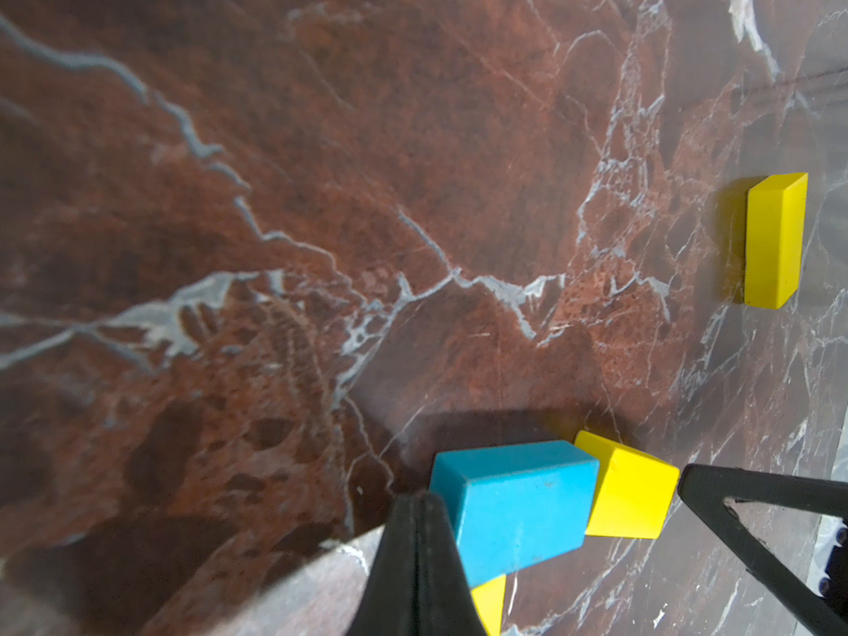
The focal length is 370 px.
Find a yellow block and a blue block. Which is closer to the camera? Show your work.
Yellow block: pixel (636, 480), depth ≈ 13.9 cm
Blue block: pixel (518, 492), depth ≈ 10.1 cm
Comparison: 10.1 < 13.9
Closer: blue block
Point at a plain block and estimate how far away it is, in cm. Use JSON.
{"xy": [488, 596], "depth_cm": 10.6}
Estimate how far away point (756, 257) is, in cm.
19.5
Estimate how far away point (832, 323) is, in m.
0.326
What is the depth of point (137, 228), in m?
0.062
